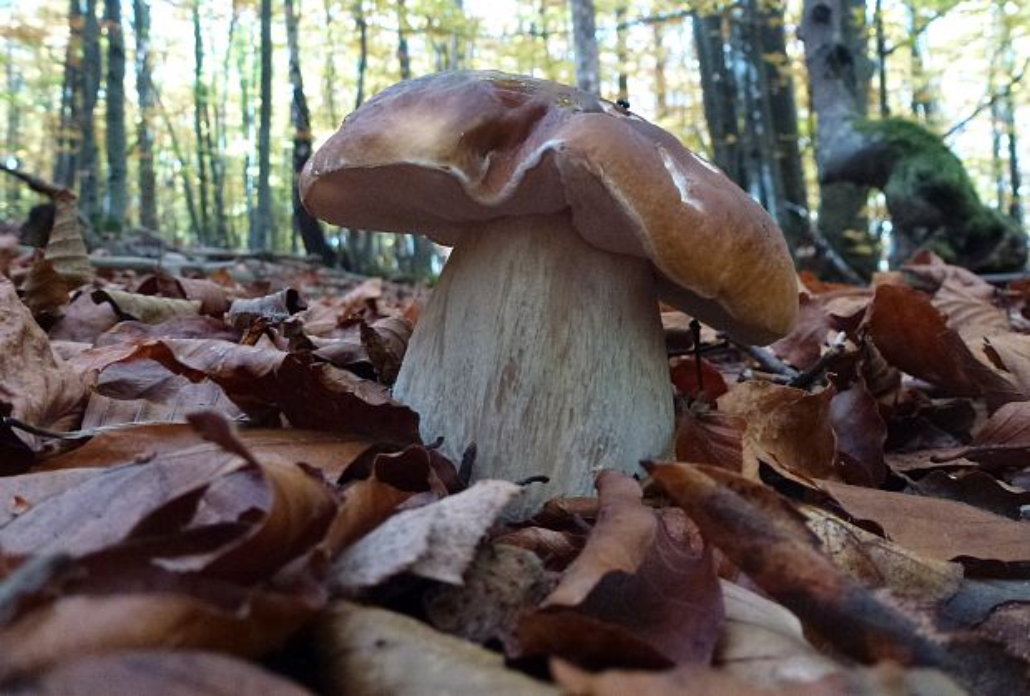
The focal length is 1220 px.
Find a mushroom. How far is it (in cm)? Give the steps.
Location: (550, 264)
Opposite edges: (364, 105), (673, 417)
Span in the image = sqrt((673 - 364)^2 + (417 - 105)^2) = 439 px
Actual span ≈ 11.2 cm
Depth = focal length * actual span / span in the image = 1220 * 11.2 / 439 = 31.1 cm
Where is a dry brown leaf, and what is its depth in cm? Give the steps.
Location: (288, 389)
Opposite edges: (138, 346), (417, 426)
Span in the image = sqrt((417 - 138)^2 + (426 - 346)^2) = 290 px
Actual span ≈ 7.3 cm
Depth = focal length * actual span / span in the image = 1220 * 7.3 / 290 = 30.7 cm
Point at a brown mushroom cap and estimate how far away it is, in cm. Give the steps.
Location: (550, 171)
Opposite edges: (344, 125), (789, 258)
Span in the image = sqrt((789 - 344)^2 + (258 - 125)^2) = 464 px
Actual span ≈ 11.1 cm
Depth = focal length * actual span / span in the image = 1220 * 11.1 / 464 = 29.2 cm
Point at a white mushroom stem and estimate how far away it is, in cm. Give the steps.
Location: (540, 356)
Opposite edges: (451, 256), (637, 469)
Span in the image = sqrt((637 - 451)^2 + (469 - 256)^2) = 283 px
Actual span ≈ 7.4 cm
Depth = focal length * actual span / span in the image = 1220 * 7.4 / 283 = 31.9 cm
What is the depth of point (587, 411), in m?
0.317
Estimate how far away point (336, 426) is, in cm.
30.6
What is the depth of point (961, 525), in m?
0.298
